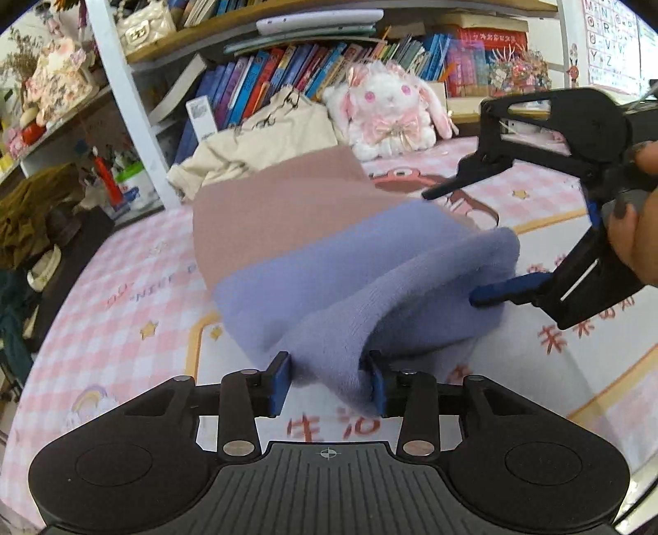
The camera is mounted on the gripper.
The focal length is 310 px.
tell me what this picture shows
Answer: a black gripper reaches toward a soft folded garment on a pink cartoon-patterned surface, with another gripper coming in from the right.
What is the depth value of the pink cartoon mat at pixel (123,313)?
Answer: 33.2 cm
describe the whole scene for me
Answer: a pink and white gingham surface with cartoon prints holds a folded knit garment, with a crumpled cream cloth and a plush rabbit behind it. one black gripper is at the bottom and a second, held by a hand, comes in from the right. shelves full of books and knick-knacks stand in the background.
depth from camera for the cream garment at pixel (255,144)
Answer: 49.3 cm
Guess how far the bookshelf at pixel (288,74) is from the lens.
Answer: 50.3 cm
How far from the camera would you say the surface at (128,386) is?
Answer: 24.5 cm
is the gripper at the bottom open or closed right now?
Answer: it's open, with a gap between its two fingers.
